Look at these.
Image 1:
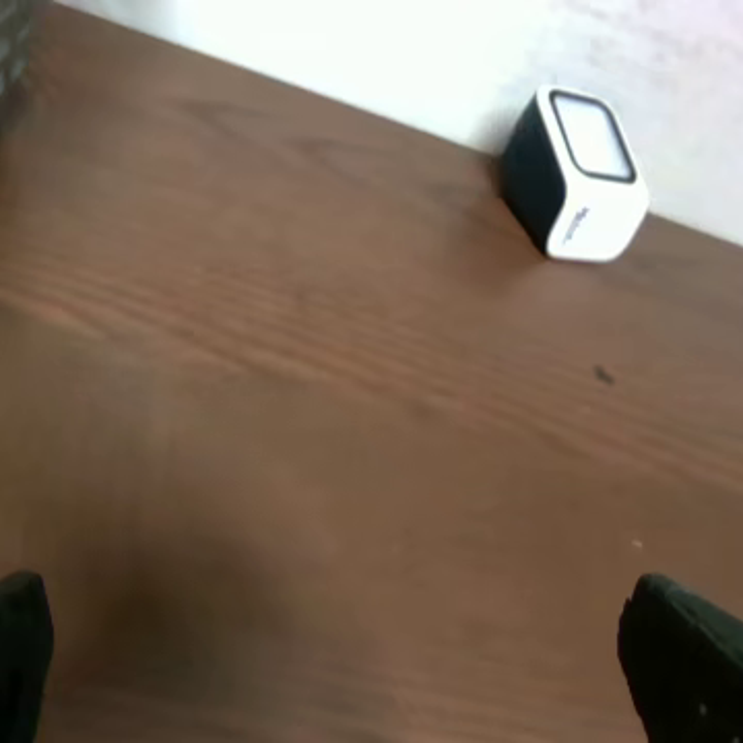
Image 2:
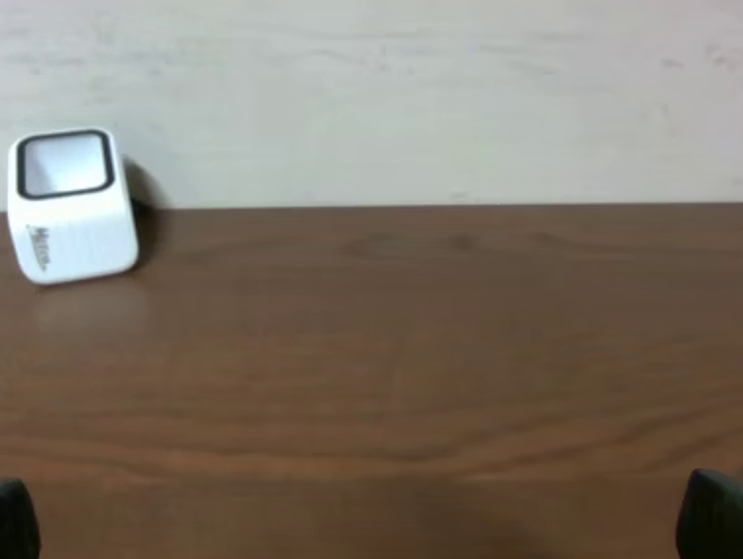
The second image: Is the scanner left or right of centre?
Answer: Left
